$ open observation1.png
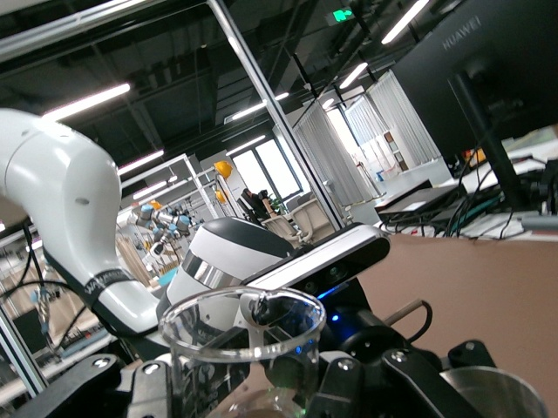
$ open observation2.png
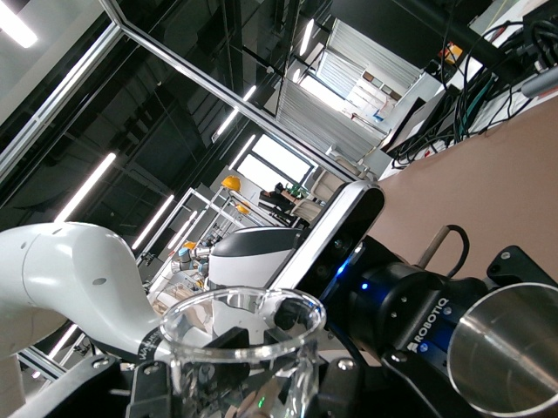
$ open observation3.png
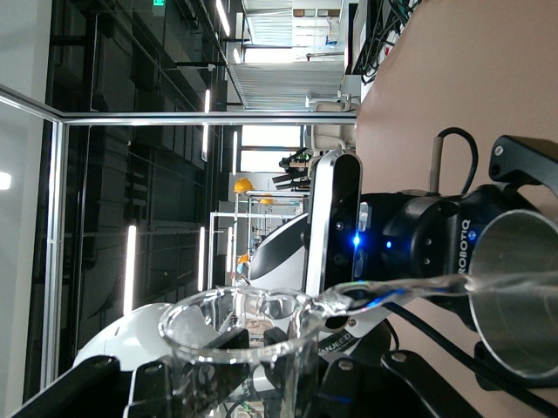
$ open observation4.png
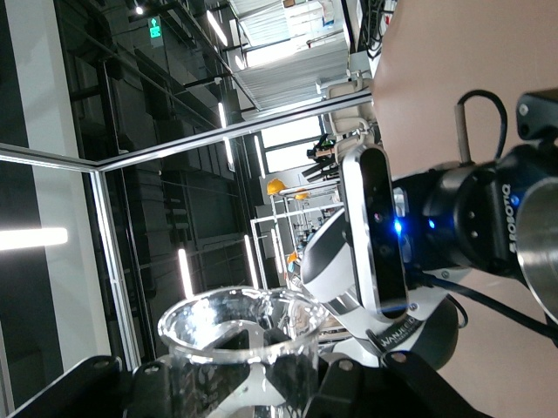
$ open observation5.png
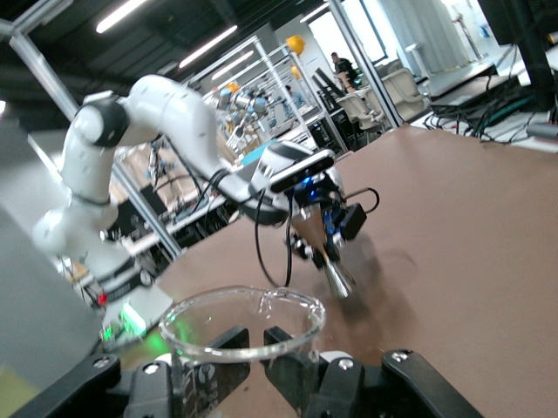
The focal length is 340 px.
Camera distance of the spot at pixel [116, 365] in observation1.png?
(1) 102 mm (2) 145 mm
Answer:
1
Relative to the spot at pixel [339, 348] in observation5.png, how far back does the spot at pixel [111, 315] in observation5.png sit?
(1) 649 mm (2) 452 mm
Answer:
2
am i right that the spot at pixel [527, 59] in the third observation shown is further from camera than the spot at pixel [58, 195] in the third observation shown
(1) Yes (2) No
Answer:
2
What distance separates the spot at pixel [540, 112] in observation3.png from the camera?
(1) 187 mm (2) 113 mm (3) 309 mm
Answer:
3
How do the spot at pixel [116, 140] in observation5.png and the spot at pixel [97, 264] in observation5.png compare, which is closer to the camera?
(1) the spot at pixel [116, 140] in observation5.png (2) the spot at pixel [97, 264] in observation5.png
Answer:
1
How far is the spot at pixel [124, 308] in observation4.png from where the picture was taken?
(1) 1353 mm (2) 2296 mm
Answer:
1
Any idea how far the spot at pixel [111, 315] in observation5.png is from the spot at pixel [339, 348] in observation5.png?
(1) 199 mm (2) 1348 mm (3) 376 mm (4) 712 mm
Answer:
4
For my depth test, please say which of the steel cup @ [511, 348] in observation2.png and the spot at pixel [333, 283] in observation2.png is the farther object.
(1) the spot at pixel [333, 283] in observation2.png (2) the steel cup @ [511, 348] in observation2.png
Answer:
1
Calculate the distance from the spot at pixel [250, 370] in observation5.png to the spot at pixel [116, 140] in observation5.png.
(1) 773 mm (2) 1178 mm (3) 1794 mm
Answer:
1
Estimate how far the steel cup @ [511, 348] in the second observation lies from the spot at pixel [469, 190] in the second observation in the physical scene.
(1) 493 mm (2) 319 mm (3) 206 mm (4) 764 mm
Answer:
1
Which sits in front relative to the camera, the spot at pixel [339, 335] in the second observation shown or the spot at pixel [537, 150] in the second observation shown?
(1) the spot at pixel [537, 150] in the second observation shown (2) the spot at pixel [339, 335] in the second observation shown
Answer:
2
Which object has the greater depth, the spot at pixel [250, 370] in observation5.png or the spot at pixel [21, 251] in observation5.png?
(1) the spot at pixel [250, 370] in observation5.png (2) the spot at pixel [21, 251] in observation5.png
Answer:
2
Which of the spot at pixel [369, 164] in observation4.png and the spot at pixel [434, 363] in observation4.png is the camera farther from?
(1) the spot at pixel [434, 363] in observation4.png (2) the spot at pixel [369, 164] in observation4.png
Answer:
1
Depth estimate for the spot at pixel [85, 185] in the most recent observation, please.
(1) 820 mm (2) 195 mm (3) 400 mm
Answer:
1
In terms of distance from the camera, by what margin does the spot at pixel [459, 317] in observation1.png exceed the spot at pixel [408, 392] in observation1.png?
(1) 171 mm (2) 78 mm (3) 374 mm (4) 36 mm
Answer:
3
